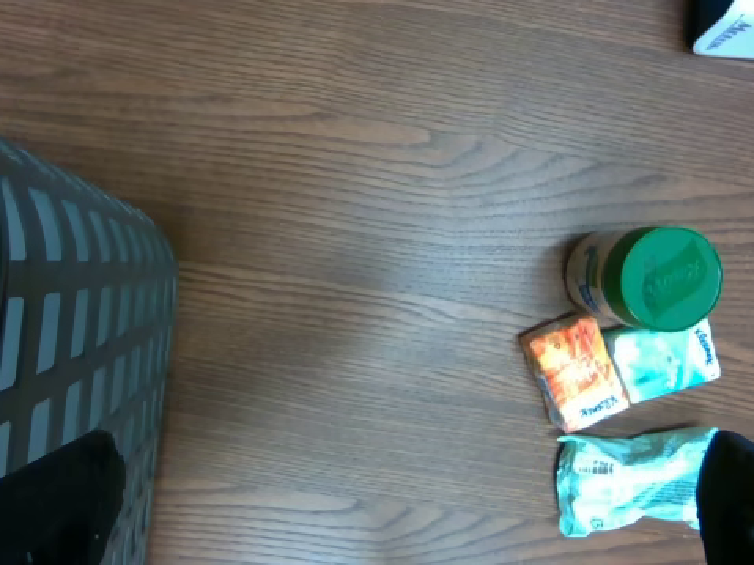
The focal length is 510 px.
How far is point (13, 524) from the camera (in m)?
0.068
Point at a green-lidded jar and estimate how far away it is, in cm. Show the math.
Pixel: (644, 273)
Edge pixels: (643, 227), (643, 328)
Size in the image = 328 - 227 = 101 px
Physical size ~ 6.2 cm
Depth = focal length * physical size / size in the image = 510 * 6.2 / 101 = 31.3 cm
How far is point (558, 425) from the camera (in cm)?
39.8
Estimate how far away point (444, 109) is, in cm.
37.9
